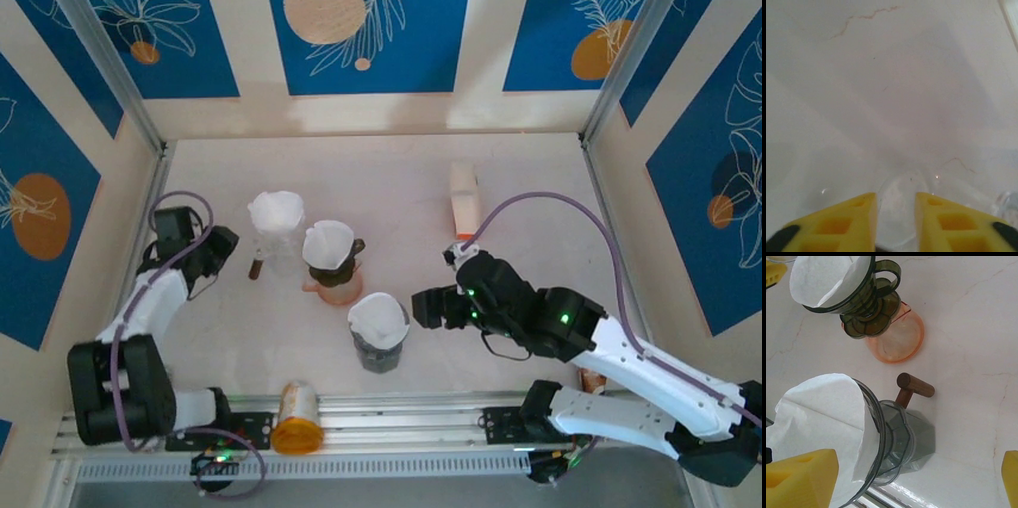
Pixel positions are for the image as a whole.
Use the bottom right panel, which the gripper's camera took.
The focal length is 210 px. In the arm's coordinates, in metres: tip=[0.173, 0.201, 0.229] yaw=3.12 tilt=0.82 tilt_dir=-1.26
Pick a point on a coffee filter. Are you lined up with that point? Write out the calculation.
Coffee filter: pixel (821, 412)
Spot straight below the gripper: (971, 454)
Offset right in the picture ≈ -0.104 m
Offset up in the picture ≈ 0.035 m
Picture right, in the arm's axes = (cos(yaw), sin(yaw)) = (cos(3.12), sin(3.12)) = (-1.000, 0.022)
Picture up, in the arm's axes = (-sin(yaw), cos(yaw)) = (-0.022, -1.000)
Move = offset right * picture right + offset up * picture up = -0.104 * (-1.000, 0.022) + 0.035 * (-0.022, -1.000) = (0.103, -0.037) m
Goal = tip + move = (0.173, 0.201) + (0.103, -0.037) = (0.276, 0.164) m
Length of the move = sqrt(0.103^2 + (-0.037)^2) = 0.109 m
Lined up (within 0.02 m)? 0.109 >= 0.02, so no
